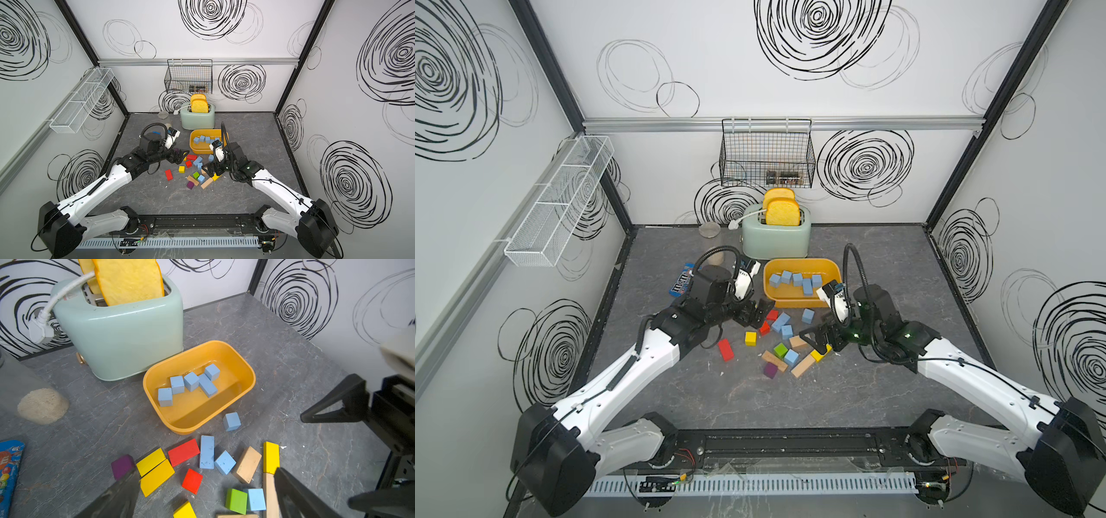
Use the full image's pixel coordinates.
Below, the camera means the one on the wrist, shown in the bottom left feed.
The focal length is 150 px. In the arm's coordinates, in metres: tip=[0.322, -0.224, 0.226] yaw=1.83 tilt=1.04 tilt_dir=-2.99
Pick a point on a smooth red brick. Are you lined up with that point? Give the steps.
Smooth red brick: at (183, 451)
Going straight down, the gripper lands at: (188, 480)
Offset right in the image ≈ -0.010 m
Offset up in the image ≈ 0.048 m
Image right, in the arm's axes = (cos(yaw), sin(yaw)) = (cos(1.83), sin(1.83)) = (-0.256, 0.967)
Image up, in the arm's axes = (-sin(yaw), cos(yaw)) = (-0.967, -0.256)
Move = offset right × image right + offset up × image up = -0.010 × (-0.256, 0.967) + 0.048 × (-0.967, -0.256) = (-0.044, -0.022) m
Target = tip + move = (0.322, -0.224) + (-0.044, -0.022) = (0.278, -0.246) m
Distance to move = √((-0.044)² + (-0.022)²) = 0.049 m
Lined up (within 0.02 m)? 0.049 ≥ 0.02, so no
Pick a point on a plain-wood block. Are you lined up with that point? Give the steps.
Plain-wood block: at (247, 464)
Going straight down, the gripper lands at: (188, 480)
Offset right in the image ≈ 0.114 m
Offset up in the image ≈ 0.026 m
Image right, in the arm's axes = (cos(yaw), sin(yaw)) = (cos(1.83), sin(1.83)) = (-0.256, 0.967)
Image up, in the arm's axes = (-sin(yaw), cos(yaw)) = (-0.967, -0.256)
Move = offset right × image right + offset up × image up = 0.114 × (-0.256, 0.967) + 0.026 × (-0.967, -0.256) = (-0.054, 0.104) m
Target = tip + move = (0.322, -0.224) + (-0.054, 0.104) = (0.268, -0.120) m
Distance to move = √((-0.054)² + 0.104²) = 0.117 m
Lined up (within 0.02 m)? 0.117 ≥ 0.02, so no
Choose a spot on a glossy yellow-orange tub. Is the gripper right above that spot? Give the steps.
Glossy yellow-orange tub: at (193, 411)
Going straight down, the gripper lands at: (188, 480)
Offset right in the image ≈ 0.006 m
Offset up in the image ≈ 0.136 m
Image right, in the arm's axes = (cos(yaw), sin(yaw)) = (cos(1.83), sin(1.83)) = (-0.256, 0.967)
Image up, in the arm's axes = (-sin(yaw), cos(yaw)) = (-0.967, -0.256)
Move = offset right × image right + offset up × image up = 0.006 × (-0.256, 0.967) + 0.136 × (-0.967, -0.256) = (-0.133, -0.029) m
Target = tip + move = (0.322, -0.224) + (-0.133, -0.029) = (0.189, -0.253) m
Distance to move = √((-0.133)² + (-0.029)²) = 0.136 m
Lined up (within 0.02 m)? 0.136 ≥ 0.02, so no
